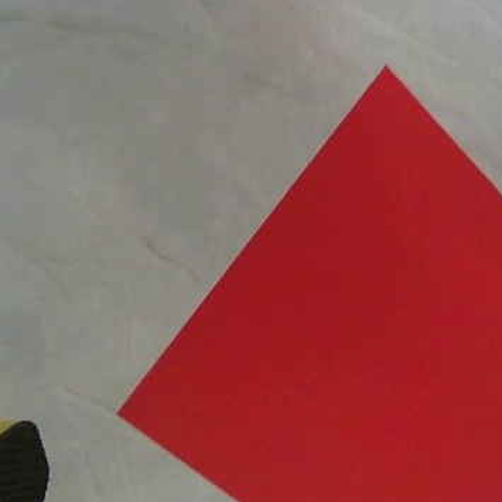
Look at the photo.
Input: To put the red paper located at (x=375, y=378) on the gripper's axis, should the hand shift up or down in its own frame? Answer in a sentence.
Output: Shift down.
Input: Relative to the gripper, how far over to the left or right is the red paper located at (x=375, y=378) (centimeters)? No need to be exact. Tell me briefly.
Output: Approximately 3 cm right.
